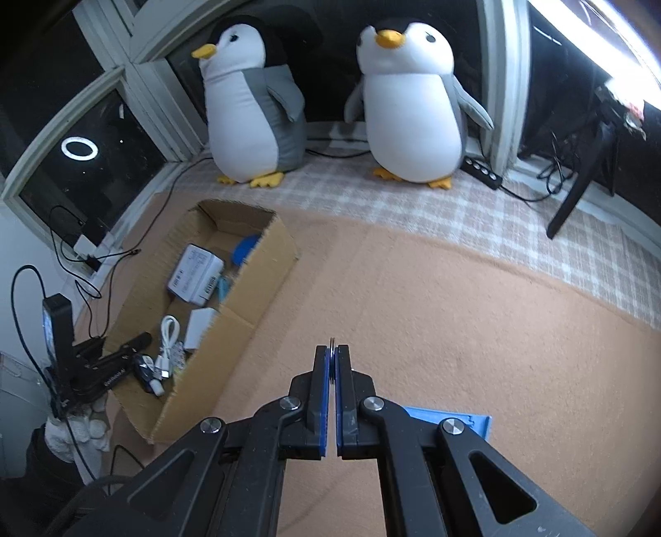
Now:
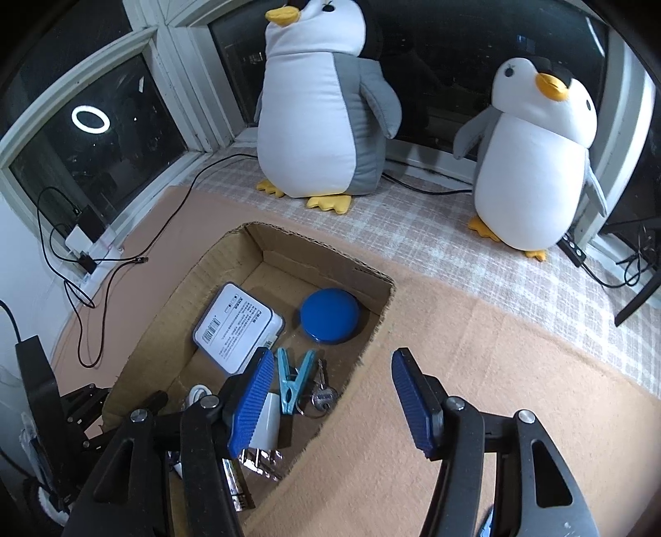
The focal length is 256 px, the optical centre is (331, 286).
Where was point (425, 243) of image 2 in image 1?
[334, 193]
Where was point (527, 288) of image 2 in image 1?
[428, 211]
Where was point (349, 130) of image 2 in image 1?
[266, 123]
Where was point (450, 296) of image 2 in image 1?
[348, 226]
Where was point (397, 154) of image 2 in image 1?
[319, 133]
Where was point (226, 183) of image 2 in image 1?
[197, 183]
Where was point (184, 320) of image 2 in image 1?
[161, 275]
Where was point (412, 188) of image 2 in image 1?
[332, 156]
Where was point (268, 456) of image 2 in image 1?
hidden
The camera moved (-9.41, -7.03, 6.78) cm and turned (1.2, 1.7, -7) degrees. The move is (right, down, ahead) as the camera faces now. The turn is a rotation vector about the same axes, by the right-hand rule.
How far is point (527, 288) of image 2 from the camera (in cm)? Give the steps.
Match in image 1: (428, 211)
Lens distortion: too large to triangulate
Estimated depth ≈ 21.2 cm
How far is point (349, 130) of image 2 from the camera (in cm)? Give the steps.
Match in image 1: (266, 123)
Lens distortion: too large to triangulate
Estimated depth ≈ 24.1 cm
